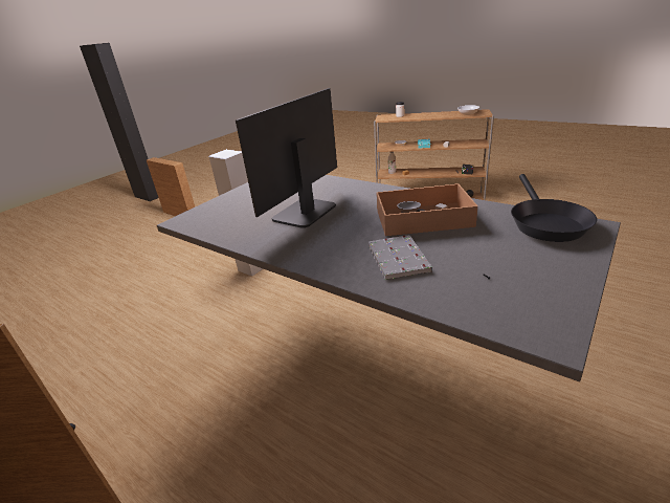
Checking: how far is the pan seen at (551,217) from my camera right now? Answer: 1.33 m
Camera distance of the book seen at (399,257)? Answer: 1.18 m
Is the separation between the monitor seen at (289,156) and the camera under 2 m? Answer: Yes
